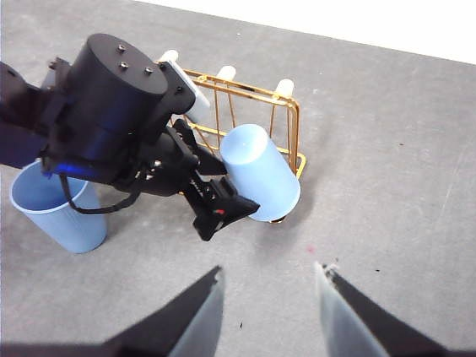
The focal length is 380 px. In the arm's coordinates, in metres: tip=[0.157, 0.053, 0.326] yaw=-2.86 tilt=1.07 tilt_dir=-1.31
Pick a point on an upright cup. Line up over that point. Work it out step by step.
Upright cup: pixel (56, 212)
Spot straight below the gripper: below the picture
Offset right in the picture ≈ -0.220 m
Offset up in the picture ≈ 0.179 m
Picture right, in the arm's axes = (cos(yaw), sin(yaw)) = (cos(-2.86), sin(-2.86)) = (-0.961, -0.278)
Picture up, in the arm's axes = (-sin(yaw), cos(yaw)) = (0.278, -0.961)
Move = offset right * picture right + offset up * picture up = -0.220 * (-0.961, -0.278) + 0.179 * (0.278, -0.961) = (0.261, -0.111) m
Goal = tip + move = (0.157, 0.053) + (0.261, -0.111) = (0.418, -0.058) m
Distance to move = sqrt(0.261^2 + (-0.111)^2) = 0.284 m
Already lined up (within 0.02 m)? 0.284 >= 0.02, so no
